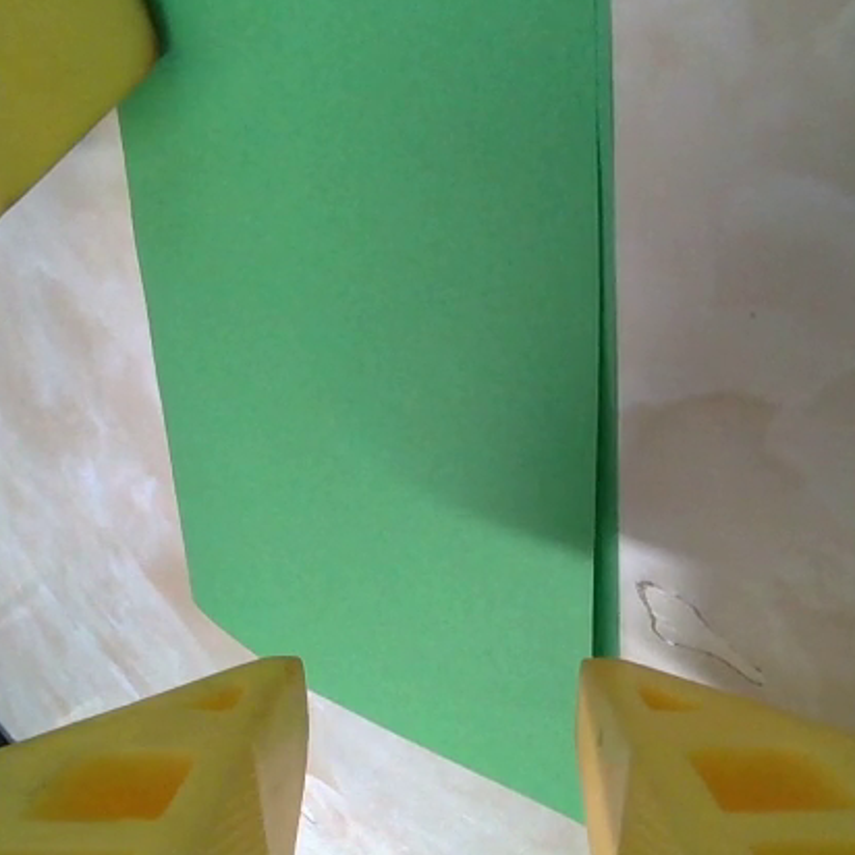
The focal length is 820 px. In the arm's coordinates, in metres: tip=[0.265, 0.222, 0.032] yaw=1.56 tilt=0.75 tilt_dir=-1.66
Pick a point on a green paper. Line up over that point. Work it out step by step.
Green paper: at (362, 131)
Going straight down, the gripper lands at: (560, 606)
Offset right in the image ≈ -0.034 m
Offset up in the image ≈ 0.059 m
Image right, in the arm's axes = (cos(yaw), sin(yaw)) = (cos(1.56), sin(1.56)) = (0.011, 1.000)
Image up, in the arm's axes = (-sin(yaw), cos(yaw)) = (-1.000, 0.011)
Move = offset right × image right + offset up × image up = -0.034 × (0.011, 1.000) + 0.059 × (-1.000, 0.011) = (-0.059, -0.033) m
Target = tip + move = (0.265, 0.222) + (-0.059, -0.033) = (0.206, 0.189) m
Length of the move = √((-0.059)² + (-0.033)²) = 0.068 m
Already lined up (within 0.02 m)? 0.068 ≥ 0.02, so no
